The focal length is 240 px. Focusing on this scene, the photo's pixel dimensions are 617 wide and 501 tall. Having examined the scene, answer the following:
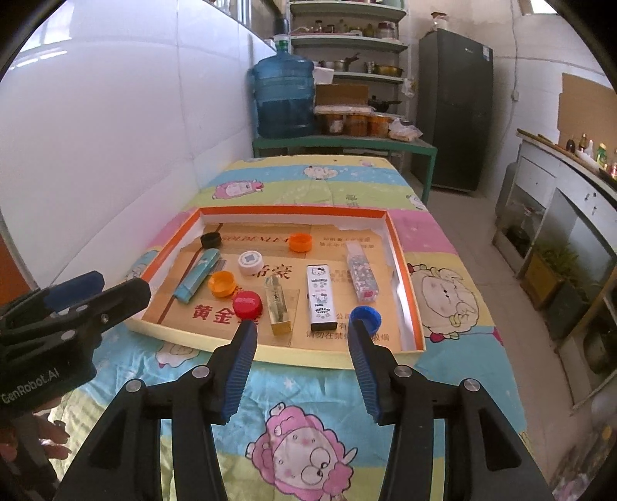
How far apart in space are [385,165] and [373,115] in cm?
45.8

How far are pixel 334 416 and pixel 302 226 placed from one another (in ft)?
0.875

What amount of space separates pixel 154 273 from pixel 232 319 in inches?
5.03

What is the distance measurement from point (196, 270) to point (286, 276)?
0.359 feet

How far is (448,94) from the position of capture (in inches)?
49.15

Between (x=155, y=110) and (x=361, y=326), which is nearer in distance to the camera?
(x=361, y=326)

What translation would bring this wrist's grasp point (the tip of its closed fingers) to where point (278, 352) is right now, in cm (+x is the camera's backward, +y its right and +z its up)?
(-4.5, -2.1, -3.1)

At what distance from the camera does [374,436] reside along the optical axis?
0.457ft

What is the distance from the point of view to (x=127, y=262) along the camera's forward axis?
30.8 centimetres

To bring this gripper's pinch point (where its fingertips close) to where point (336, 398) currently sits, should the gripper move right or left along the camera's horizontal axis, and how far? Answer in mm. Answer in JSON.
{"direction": "right", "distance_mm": 24}

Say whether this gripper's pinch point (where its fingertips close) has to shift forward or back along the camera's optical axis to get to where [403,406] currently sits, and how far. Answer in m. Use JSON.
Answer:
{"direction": "back", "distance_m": 0.070}

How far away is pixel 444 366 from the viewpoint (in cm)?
17.7

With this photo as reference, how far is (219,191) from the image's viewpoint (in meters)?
0.497

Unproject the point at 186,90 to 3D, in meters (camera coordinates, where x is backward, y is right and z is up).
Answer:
(-0.393, -0.275, 0.402)

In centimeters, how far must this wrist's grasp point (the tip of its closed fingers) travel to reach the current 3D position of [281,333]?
9.2

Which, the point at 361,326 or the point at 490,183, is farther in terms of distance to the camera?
the point at 490,183

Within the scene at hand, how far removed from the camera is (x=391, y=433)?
139 millimetres

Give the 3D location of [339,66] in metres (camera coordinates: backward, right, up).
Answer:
(-1.438, 0.289, 1.624)

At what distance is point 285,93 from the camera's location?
0.816 meters

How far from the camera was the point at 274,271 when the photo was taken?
277mm

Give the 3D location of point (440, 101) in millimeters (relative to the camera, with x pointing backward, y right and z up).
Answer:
(-1308, 1061, 1272)

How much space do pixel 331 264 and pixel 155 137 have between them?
40.0 centimetres

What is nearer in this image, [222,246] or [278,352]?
[278,352]

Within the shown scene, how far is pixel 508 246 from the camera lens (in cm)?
102.8

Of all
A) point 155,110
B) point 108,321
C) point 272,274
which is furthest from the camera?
point 155,110

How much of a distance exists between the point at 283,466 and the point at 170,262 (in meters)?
0.279

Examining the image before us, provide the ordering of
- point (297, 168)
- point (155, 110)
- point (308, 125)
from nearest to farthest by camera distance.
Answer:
point (155, 110) → point (297, 168) → point (308, 125)
